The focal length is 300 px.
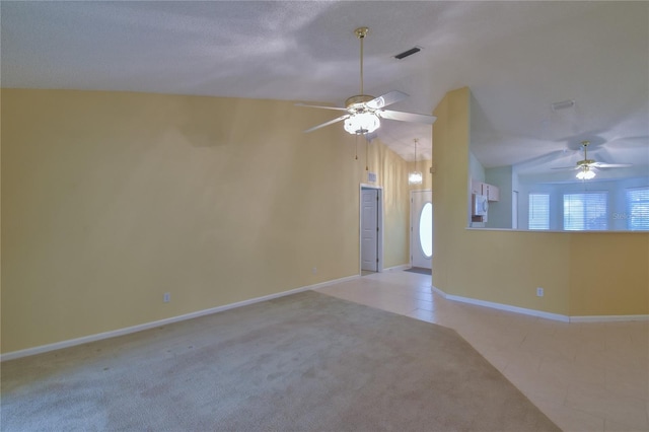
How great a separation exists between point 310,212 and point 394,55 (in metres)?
2.93

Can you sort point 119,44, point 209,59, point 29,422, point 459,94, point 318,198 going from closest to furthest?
point 29,422 < point 119,44 < point 209,59 < point 459,94 < point 318,198

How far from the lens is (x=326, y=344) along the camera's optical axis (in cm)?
319

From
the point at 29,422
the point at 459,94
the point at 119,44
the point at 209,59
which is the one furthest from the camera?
the point at 459,94

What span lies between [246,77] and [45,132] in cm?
215

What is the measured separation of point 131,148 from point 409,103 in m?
4.27

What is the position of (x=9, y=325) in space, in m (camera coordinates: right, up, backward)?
(-3.05, -1.05, -2.89)

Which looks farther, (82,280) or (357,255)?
(357,255)

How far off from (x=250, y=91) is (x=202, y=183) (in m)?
1.46

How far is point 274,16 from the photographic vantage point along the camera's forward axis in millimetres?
2400

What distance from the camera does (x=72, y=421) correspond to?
79.6 inches

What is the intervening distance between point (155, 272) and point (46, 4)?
2.77 m

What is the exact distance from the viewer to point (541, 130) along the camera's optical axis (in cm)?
539

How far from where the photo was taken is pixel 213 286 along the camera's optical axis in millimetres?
4234

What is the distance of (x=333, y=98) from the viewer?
5.20 meters

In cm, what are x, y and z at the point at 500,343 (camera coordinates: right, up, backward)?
(188, -136, -319)

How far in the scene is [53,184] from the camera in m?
3.08

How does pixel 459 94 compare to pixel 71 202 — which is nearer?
pixel 71 202

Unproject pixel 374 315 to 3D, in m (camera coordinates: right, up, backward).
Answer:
(0.69, -1.37, -4.09)

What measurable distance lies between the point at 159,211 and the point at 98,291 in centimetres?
109

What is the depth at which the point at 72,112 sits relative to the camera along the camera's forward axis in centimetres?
317

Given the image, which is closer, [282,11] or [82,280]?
[282,11]

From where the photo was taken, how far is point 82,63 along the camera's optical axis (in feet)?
8.66
